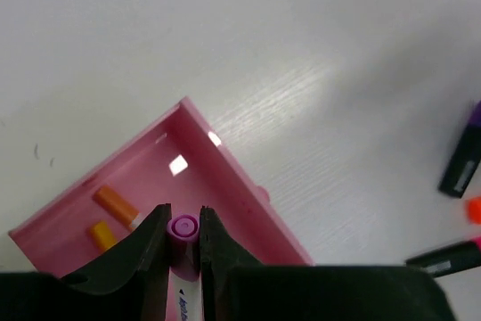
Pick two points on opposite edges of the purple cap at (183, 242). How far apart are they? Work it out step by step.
Physical size ≈ 2.4 cm
Endpoints: (183, 214), (183, 278)
Size in the image = 278 − 214 = 64 px
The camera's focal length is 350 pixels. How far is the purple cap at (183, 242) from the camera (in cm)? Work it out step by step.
Depth = focal length × physical size / size in the image = 350 × 2.4 / 64 = 13.1 cm
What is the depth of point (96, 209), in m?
0.237
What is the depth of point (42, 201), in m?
0.316
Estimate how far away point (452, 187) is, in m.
0.354
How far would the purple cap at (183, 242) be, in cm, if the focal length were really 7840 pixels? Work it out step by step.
Depth = focal length × physical size / size in the image = 7840 × 2.4 / 64 = 294.0 cm
